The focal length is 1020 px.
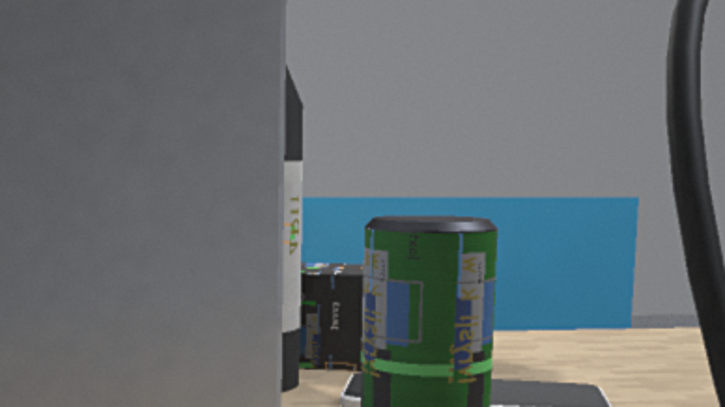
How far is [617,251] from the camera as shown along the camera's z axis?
1327 millimetres

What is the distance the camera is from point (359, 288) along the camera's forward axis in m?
0.728

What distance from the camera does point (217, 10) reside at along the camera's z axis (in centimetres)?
31.7

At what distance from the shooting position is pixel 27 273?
0.301m

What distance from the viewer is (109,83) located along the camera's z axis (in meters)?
0.307

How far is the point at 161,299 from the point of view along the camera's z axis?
0.315 metres

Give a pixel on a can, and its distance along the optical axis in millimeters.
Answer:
[426,338], 496 millimeters
